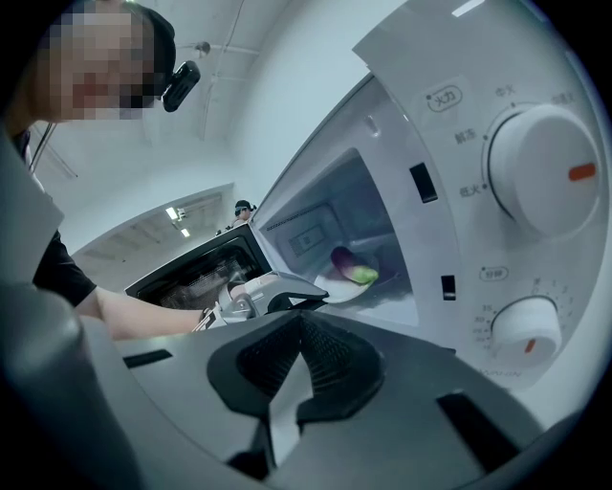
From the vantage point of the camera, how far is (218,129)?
6.431 feet

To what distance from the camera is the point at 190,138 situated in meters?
1.85

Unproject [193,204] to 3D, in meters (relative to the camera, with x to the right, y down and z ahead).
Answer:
(-2.839, -0.887, 3.150)

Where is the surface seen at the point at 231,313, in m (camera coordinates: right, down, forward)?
(-0.086, 0.089, 0.151)

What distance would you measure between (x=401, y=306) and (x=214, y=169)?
2814 millimetres

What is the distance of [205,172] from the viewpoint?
1.98 meters

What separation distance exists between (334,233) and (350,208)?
98 millimetres

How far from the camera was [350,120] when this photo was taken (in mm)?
82

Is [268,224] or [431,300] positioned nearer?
[431,300]

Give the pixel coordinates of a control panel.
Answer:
(483, 244)

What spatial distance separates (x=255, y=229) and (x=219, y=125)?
2810mm

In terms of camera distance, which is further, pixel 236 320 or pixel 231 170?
pixel 231 170

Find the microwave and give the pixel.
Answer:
[460,57]

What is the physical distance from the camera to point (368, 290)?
21.7cm

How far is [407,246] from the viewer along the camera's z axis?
9.7cm

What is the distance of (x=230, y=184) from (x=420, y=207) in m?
2.75

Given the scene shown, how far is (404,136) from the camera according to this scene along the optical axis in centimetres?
6.4

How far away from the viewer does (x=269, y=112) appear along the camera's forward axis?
1.31m

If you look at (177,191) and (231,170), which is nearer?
(177,191)
